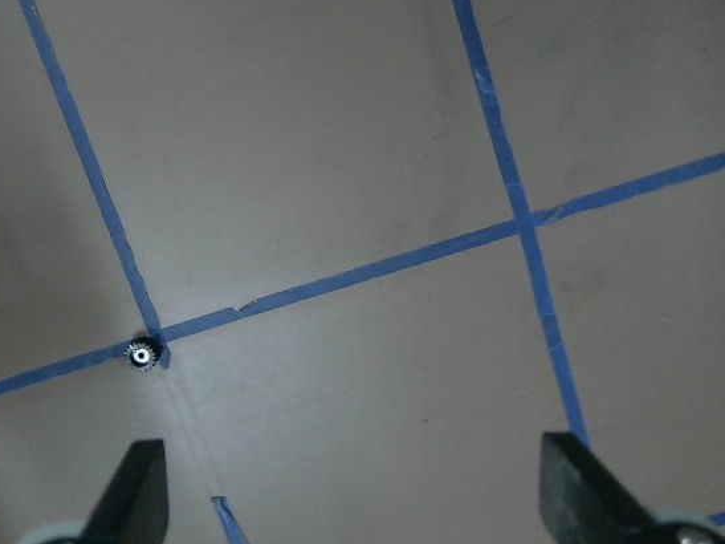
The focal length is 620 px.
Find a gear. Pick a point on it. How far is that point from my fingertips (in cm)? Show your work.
Where the fingertips would meet: pixel (348, 450), depth ≈ 16.0 cm
Gear: pixel (143, 350), depth ≈ 40.5 cm
Forward = object depth − fingertip depth = 40.5 − 16.0 = 24.5 cm
Right of the fingertips ≈ -11.7 cm
Down from the fingertips ≈ 2.3 cm
Straight-line distance = √(forward² + right² + down²) = √(24.5² + (-11.7)² + 2.3²) = 27.2 cm
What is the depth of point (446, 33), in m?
0.363
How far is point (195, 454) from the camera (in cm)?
42.7
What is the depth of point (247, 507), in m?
0.434
